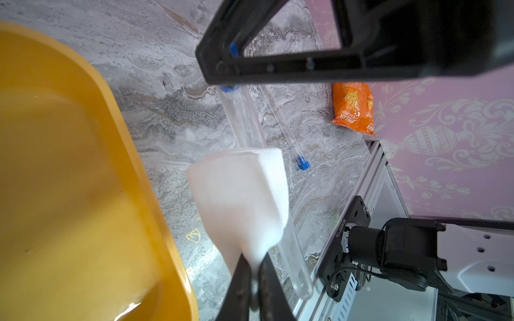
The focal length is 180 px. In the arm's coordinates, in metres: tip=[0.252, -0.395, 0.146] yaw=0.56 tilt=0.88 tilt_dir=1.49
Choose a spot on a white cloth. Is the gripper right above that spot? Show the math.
White cloth: at (231, 214)
Going straight down, the gripper lands at: (185, 226)
Offset right in the picture ≈ -0.016 m (measured in the arm's xy plane; from this camera angle, the point appears right of the landing spot)
Offset up in the picture ≈ 0.023 m
Picture right, in the arm's axes = (cos(yaw), sin(yaw)) = (cos(0.56), sin(0.56)) = (0.847, 0.531)
Picture up, in the arm's axes = (-sin(yaw), cos(yaw)) = (-0.531, 0.847)
Move = offset right × picture right + offset up × picture up = -0.016 × (0.847, 0.531) + 0.023 × (-0.531, 0.847) = (-0.026, 0.011) m
Target = tip + move = (0.252, -0.395) + (-0.026, 0.011) = (0.226, -0.384) m
Distance to move = √((-0.026)² + 0.011²) = 0.028 m
Lined up (within 0.02 m)? 0.028 ≥ 0.02, so no
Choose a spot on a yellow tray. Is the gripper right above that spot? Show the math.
Yellow tray: at (91, 263)
Going straight down, the gripper lands at: (185, 226)
Offset right in the picture ≈ -0.075 m
Offset up in the picture ≈ -0.020 m
Picture right, in the arm's axes = (cos(yaw), sin(yaw)) = (cos(0.56), sin(0.56)) = (0.847, 0.531)
Picture up, in the arm's axes = (-sin(yaw), cos(yaw)) = (-0.531, 0.847)
Move = offset right × picture right + offset up × picture up = -0.075 × (0.847, 0.531) + (-0.020) × (-0.531, 0.847) = (-0.053, -0.057) m
Target = tip + move = (0.252, -0.395) + (-0.053, -0.057) = (0.199, -0.452) m
Distance to move = √((-0.053)² + (-0.057)²) = 0.078 m
Lined up (within 0.02 m)? 0.078 ≥ 0.02, so no
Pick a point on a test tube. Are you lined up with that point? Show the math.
Test tube: at (304, 165)
Going straight down, the gripper lands at: (185, 226)
Offset right in the picture ≈ 0.190 m
Offset up in the picture ≈ 0.079 m
Picture right, in the arm's axes = (cos(yaw), sin(yaw)) = (cos(0.56), sin(0.56)) = (0.847, 0.531)
Picture up, in the arm's axes = (-sin(yaw), cos(yaw)) = (-0.531, 0.847)
Move = offset right × picture right + offset up × picture up = 0.190 × (0.847, 0.531) + 0.079 × (-0.531, 0.847) = (0.119, 0.168) m
Target = tip + move = (0.252, -0.395) + (0.119, 0.168) = (0.371, -0.227) m
Distance to move = √(0.119² + 0.168²) = 0.206 m
Lined up (within 0.02 m)? 0.206 ≥ 0.02, so no
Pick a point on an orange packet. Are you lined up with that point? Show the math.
Orange packet: at (352, 95)
Going straight down, the gripper lands at: (185, 226)
Offset right in the picture ≈ 0.309 m
Offset up in the picture ≈ 0.224 m
Picture right, in the arm's axes = (cos(yaw), sin(yaw)) = (cos(0.56), sin(0.56)) = (0.847, 0.531)
Picture up, in the arm's axes = (-sin(yaw), cos(yaw)) = (-0.531, 0.847)
Move = offset right × picture right + offset up × picture up = 0.309 × (0.847, 0.531) + 0.224 × (-0.531, 0.847) = (0.143, 0.354) m
Target = tip + move = (0.252, -0.395) + (0.143, 0.354) = (0.395, -0.041) m
Distance to move = √(0.143² + 0.354²) = 0.382 m
Lined up (within 0.02 m)? 0.382 ≥ 0.02, so no
